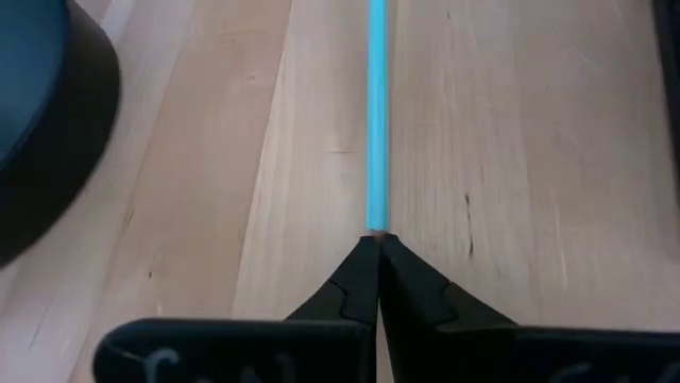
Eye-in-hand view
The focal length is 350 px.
What depth would a depth sensor at the camera report for the surface at x=63, y=315 (millimeters)?
Around 92 mm.
What's the depth to the surface at x=534, y=270 (millimeters)?
Around 84 mm.
How far is the surface at x=545, y=125 from me, looking through this camera (millimeters)?
Around 95 mm.
In this picture, how far from the camera is the surface at x=350, y=195 (millimeters)?
Around 95 mm.
Tell me how far into the scene the surface at x=498, y=301 sits, measured from the camera. Report lengths in millimeters.
Around 83 mm.
depth from camera for the surface at x=532, y=99
Report lengths in millimeters.
Around 97 mm.
How far apart are the surface at x=534, y=270 and the surface at x=532, y=99 in real space, point to point (millimeters)?
Around 48 mm.
